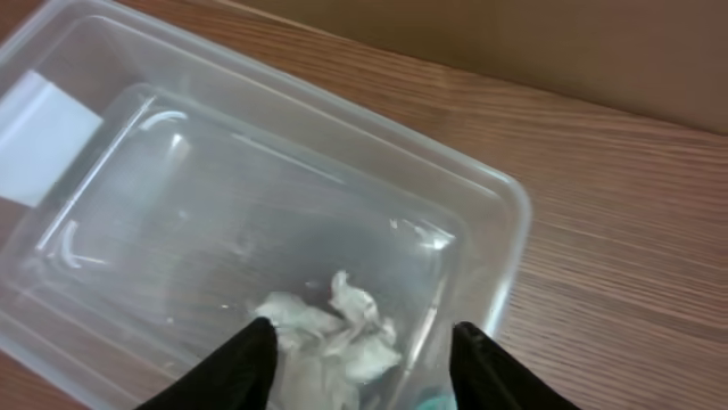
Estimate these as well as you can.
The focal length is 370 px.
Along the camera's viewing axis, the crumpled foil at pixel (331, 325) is 265 mm out.
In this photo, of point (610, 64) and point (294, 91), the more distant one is point (610, 64).
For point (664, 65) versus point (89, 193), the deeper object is point (89, 193).
